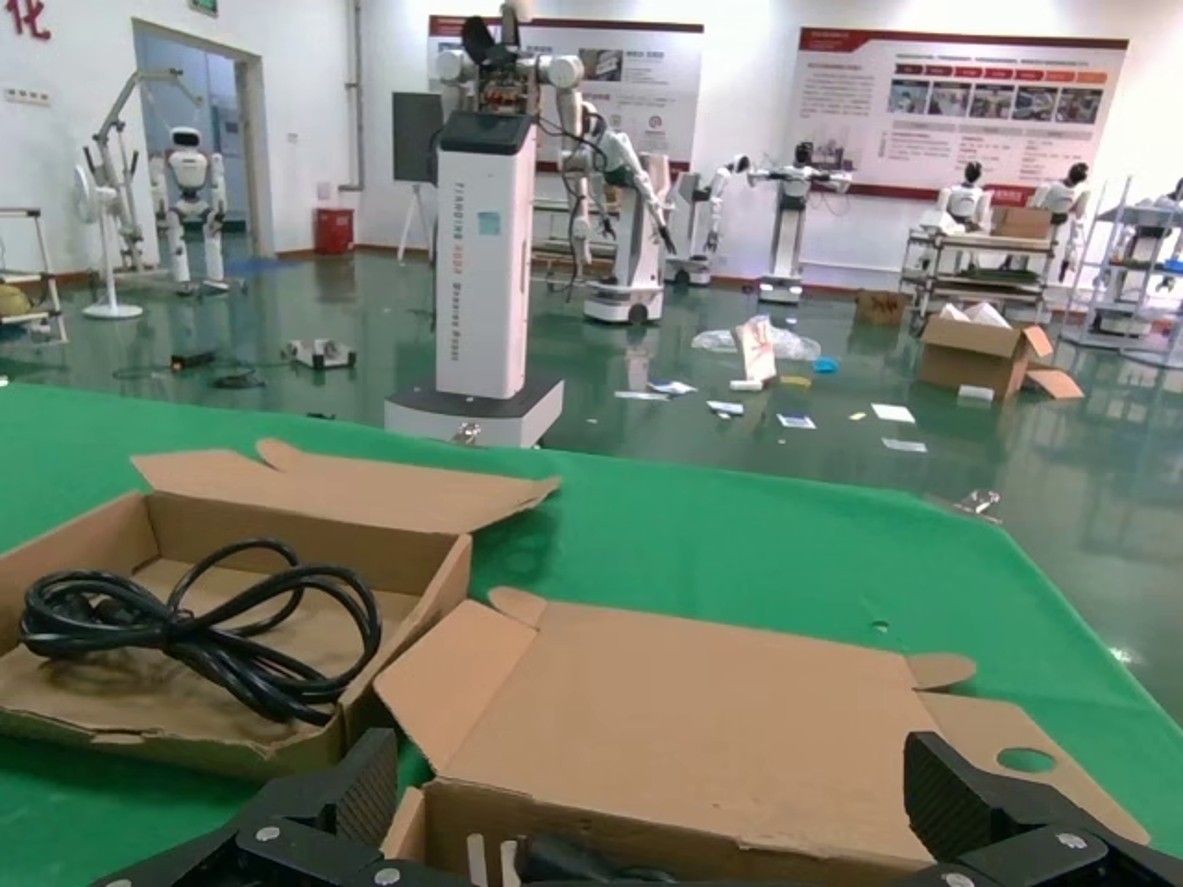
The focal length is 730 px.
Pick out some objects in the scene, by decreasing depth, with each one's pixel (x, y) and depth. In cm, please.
- red box: [333, 228], 713.8 cm
- white humanoid robot: [694, 270], 708.6 cm
- white humanoid robot: [782, 283], 693.3 cm
- white poster board: [642, 78], 672.0 cm
- white poster board: [904, 113], 640.5 cm
- metal cart: [934, 285], 621.6 cm
- white humanoid robot: [963, 207], 621.5 cm
- white humanoid robot: [1067, 198], 604.6 cm
- white humanoid robot: [634, 287], 562.3 cm
- white humanoid robot: [200, 176], 548.4 cm
- clear plastic bag: [788, 346], 509.2 cm
- white standing fan: [93, 202], 501.3 cm
- open brown cardboard box: [958, 353], 461.6 cm
- metal cart: [45, 320], 418.5 cm
- white humanoid robot: [481, 388], 266.7 cm
- open brown cardboard box: [405, 529], 49.8 cm
- coiled black cable: [76, 612], 40.5 cm
- open brown cardboard box: [686, 749], 34.0 cm

